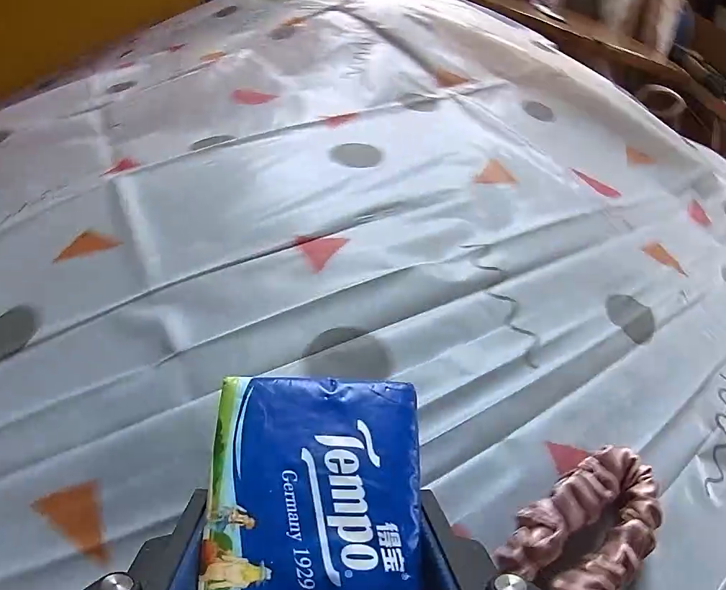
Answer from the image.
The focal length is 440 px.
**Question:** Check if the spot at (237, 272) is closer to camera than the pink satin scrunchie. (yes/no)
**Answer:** No.

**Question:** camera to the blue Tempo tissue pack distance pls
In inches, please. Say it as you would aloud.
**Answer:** Three inches.

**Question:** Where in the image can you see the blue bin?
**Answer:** Not in this picture.

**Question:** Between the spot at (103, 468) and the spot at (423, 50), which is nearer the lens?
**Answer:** The spot at (103, 468).

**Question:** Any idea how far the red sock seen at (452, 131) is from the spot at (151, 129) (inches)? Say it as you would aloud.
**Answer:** Not in frame.

